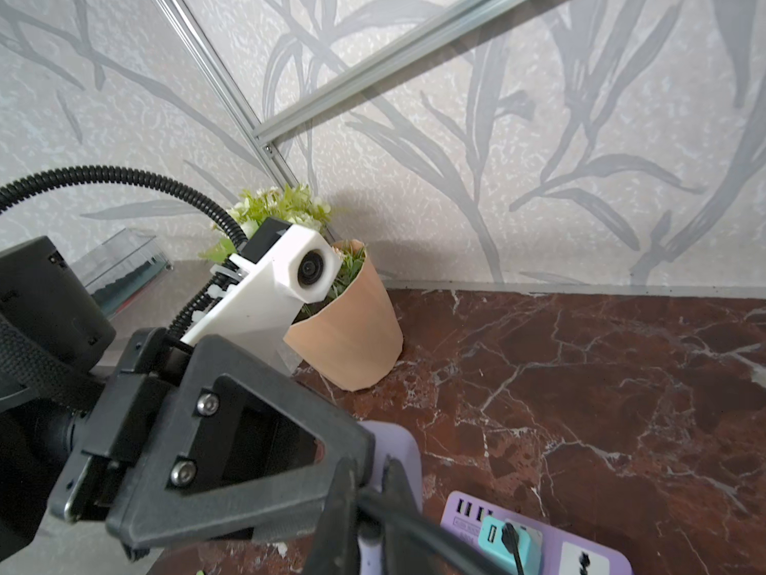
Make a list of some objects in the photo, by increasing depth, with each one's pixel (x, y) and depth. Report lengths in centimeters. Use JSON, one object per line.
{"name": "clear plastic box", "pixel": [114, 272], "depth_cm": 51.1}
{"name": "beige flower pot", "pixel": [355, 340], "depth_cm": 52.6}

